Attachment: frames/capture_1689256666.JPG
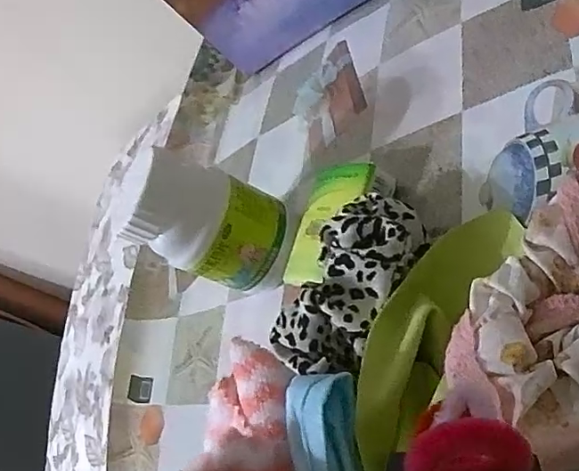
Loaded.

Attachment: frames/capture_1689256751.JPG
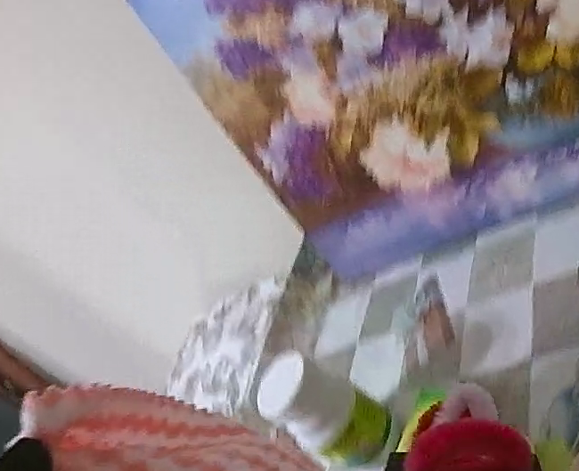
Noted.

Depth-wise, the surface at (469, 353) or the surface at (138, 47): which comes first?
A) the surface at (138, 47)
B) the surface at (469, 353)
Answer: B)
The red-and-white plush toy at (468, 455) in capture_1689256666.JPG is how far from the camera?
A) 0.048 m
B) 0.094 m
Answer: B)
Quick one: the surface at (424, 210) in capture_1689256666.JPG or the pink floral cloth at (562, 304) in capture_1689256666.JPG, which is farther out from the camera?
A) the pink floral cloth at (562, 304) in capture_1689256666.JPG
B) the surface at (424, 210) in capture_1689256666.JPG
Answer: B)
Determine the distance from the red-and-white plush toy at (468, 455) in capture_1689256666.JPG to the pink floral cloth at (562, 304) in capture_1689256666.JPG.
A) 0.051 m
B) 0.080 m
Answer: B)
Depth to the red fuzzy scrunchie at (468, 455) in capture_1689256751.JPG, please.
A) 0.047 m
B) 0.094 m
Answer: B)
